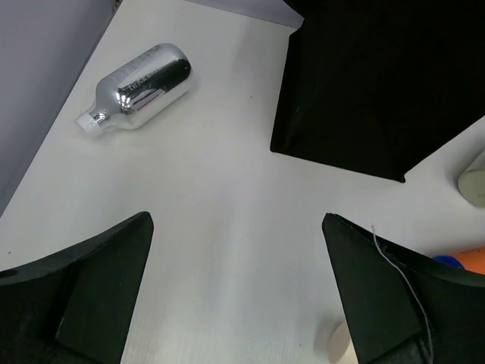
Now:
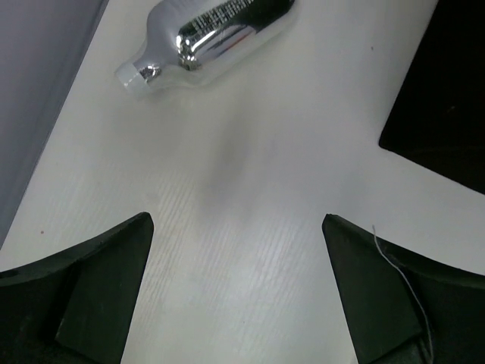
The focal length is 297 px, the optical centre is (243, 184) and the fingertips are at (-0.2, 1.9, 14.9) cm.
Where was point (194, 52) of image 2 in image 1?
[128, 103]
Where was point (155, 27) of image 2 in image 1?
[101, 89]
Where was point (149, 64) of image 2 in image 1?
[100, 112]
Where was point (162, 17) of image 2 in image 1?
[105, 82]
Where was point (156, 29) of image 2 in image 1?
[102, 91]
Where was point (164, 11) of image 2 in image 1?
[106, 79]
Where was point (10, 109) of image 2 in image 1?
out of view
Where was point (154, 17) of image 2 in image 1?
[101, 84]
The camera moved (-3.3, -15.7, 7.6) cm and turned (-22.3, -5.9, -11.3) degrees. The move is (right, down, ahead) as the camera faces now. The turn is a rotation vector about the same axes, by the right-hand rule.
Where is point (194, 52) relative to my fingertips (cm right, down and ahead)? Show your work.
Same point in image 1: (128, 103)
Lens distortion: small
Without the rotation = (128, 103) rotated by (22.3, 5.9, 11.3) degrees = (174, -62)
Parallax in y = -62 - 52 = -114 px
Pixels from centre = -62 - 184 = -246 px
Depth = (focal length · move down - pixels from centre · move ahead) / parallax = (297 · (-15.7) - (-246) · 7.6) / (-114) = (-4662.9 - (-1869.6)) / (-114) = -2793.3 / (-114) = 24.5 cm
Right of the camera = (x - centre x) · depth / focal length = (194 - 243) · 24.5 / 297 = -4.0 cm
Down from the camera = (y - centre y) · depth / focal length = (52 - 184) · 24.5 / 297 = -10.9 cm
From the fingertips = (right, down, depth) - fingertips = (-4.0, -10.9, 24.5) - (-0.2, 1.9, 14.9) = (-3.8, -12.8, 9.6) cm
If I closed now, would that point be between the fingertips? no
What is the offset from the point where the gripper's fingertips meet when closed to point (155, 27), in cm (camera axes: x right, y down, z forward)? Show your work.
Same point in image 1: (101, 89)
Lens distortion: small
Without the rotation = (101, 89) rotated by (22.3, 5.9, 11.3) degrees = (144, -88)
Parallax in y = -88 - 27 = -115 px
Pixels from centre = -88 - 184 = -272 px
Depth = (focal length · move down - pixels from centre · move ahead) / parallax = (297 · (-15.7) - (-272) · 7.6) / (-115) = (-4662.9 - (-2067.2)) / (-115) = -2595.7 / (-115) = 22.6 cm
Right of the camera ≈ -6.8 cm
Down from the camera ≈ -12.2 cm
From the fingertips = (right, down, depth) - fingertips = (-6.8, -12.2, 22.6) - (-0.2, 1.9, 14.9) = (-6.6, -14.1, 7.7) cm
If I closed now, would that point be between the fingertips? no
